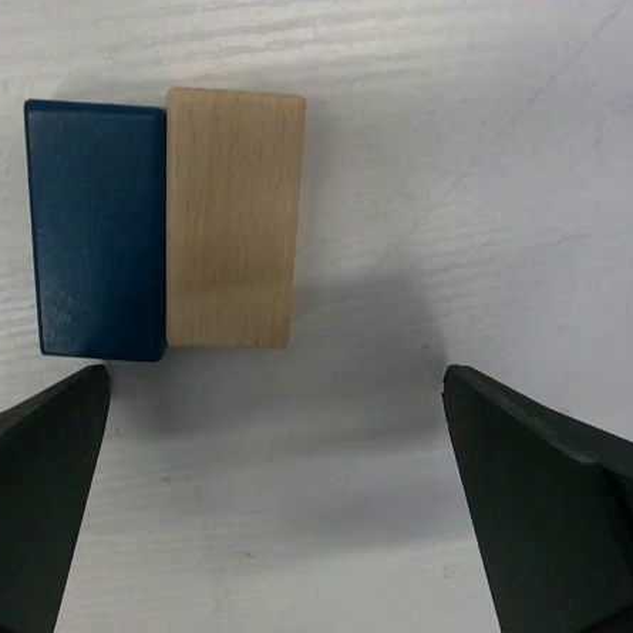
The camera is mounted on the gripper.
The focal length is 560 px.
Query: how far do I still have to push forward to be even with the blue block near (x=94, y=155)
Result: 0.017 m
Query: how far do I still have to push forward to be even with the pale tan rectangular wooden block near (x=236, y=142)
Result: 0.020 m
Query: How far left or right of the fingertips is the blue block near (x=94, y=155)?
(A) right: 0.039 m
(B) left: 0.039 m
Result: B
